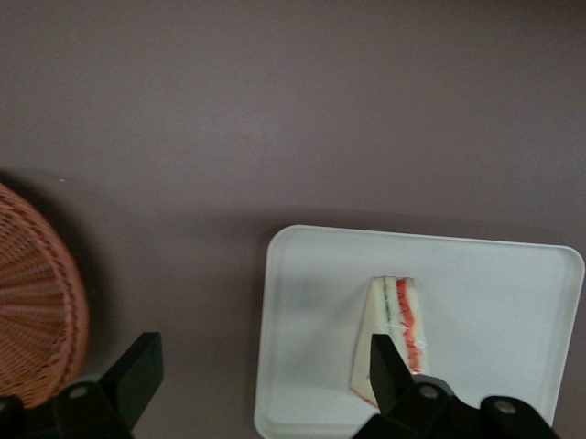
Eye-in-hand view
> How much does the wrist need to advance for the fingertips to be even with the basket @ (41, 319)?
About 20 cm.
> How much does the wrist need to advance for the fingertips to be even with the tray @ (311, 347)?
About 23 cm.
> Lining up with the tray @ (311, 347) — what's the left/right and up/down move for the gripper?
3 cm right, 13 cm down.
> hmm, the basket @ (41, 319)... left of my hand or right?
Left.
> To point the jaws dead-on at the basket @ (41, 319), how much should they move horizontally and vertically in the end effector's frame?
25 cm left, 8 cm down.
